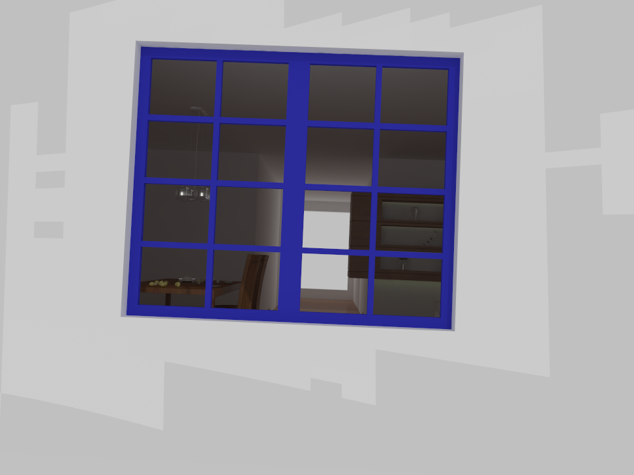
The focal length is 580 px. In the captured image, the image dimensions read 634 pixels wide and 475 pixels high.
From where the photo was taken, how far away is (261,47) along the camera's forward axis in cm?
303

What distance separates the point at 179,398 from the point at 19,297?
973 millimetres

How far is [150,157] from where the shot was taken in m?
8.25

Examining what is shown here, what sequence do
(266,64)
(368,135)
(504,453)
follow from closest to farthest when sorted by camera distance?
(504,453)
(266,64)
(368,135)

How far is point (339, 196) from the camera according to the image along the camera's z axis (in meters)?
13.5

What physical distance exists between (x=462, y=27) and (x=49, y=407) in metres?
2.87

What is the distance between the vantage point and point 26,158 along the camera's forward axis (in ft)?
9.83

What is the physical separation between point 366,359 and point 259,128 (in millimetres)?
4194

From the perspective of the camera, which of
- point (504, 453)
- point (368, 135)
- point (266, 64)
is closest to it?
point (504, 453)

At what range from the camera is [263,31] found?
9.82 ft

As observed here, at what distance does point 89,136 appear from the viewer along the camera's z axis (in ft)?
9.82

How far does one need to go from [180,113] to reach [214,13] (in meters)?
3.18

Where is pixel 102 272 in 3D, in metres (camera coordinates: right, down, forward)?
(-1.10, 0.18, 2.97)

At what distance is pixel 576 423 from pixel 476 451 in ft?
1.70

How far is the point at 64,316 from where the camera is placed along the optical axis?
296cm

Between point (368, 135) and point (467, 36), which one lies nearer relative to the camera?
point (467, 36)

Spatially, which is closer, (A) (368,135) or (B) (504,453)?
(B) (504,453)

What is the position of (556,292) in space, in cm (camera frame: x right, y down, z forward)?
(121, 28, 291)

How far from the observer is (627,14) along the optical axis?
296 centimetres

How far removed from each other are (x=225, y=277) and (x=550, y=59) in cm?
596

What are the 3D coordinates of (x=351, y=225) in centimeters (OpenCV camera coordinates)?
(47, -17, 778)

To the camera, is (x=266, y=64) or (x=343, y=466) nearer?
(x=343, y=466)

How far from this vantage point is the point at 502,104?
295cm
